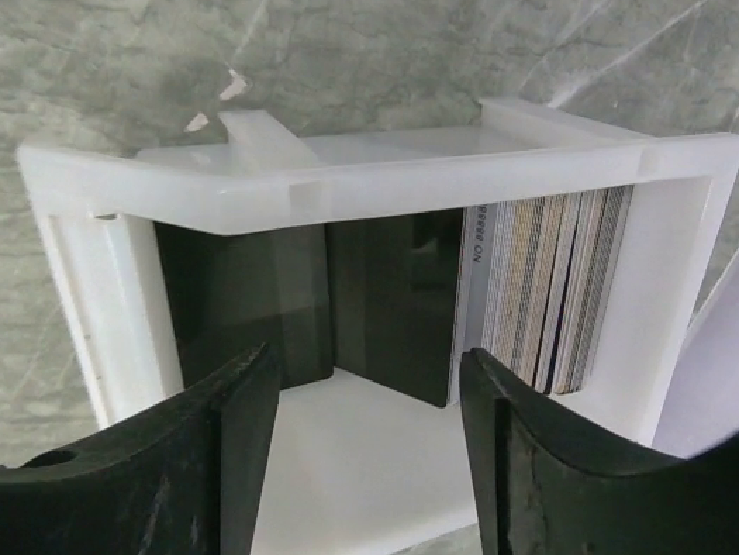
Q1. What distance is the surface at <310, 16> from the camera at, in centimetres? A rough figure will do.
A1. 17 centimetres

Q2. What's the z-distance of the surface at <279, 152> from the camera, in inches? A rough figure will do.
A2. 5 inches

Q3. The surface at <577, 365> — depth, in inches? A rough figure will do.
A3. 8 inches

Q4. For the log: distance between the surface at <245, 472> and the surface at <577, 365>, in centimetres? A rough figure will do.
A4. 13 centimetres

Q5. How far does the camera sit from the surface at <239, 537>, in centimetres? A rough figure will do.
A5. 12 centimetres

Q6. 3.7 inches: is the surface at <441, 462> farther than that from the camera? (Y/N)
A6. Y

